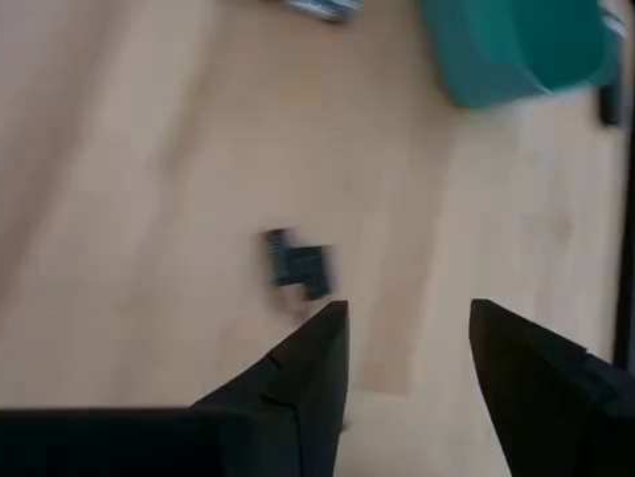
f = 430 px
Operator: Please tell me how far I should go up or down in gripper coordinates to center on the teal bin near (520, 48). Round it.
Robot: Up by 9 cm.
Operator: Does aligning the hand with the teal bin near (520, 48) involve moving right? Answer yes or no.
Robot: Yes.
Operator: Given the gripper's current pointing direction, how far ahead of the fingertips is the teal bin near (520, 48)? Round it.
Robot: 35 cm.
